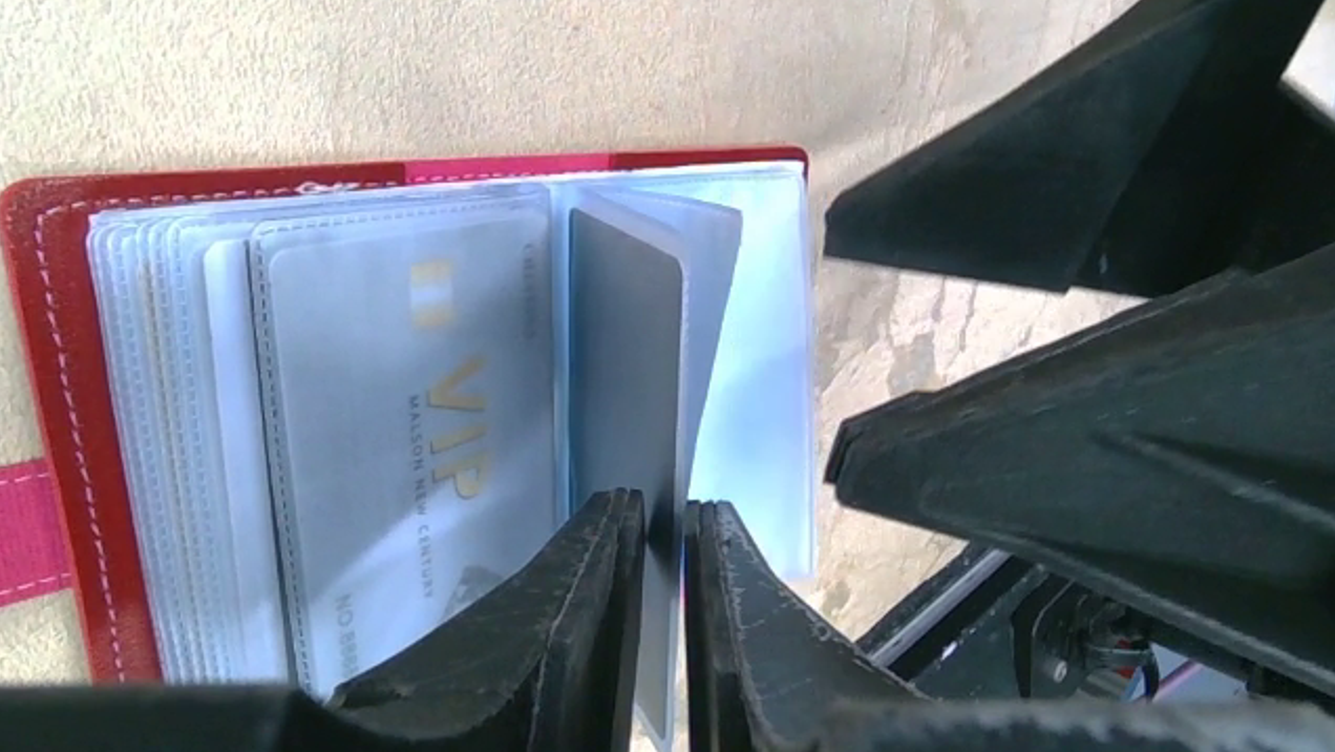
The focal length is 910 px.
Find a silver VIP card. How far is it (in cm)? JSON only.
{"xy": [397, 297], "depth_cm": 14.7}
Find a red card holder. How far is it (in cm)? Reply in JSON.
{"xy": [51, 206], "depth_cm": 12.6}
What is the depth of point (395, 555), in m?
0.157
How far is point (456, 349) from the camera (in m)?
0.157
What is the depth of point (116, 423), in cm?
13.4
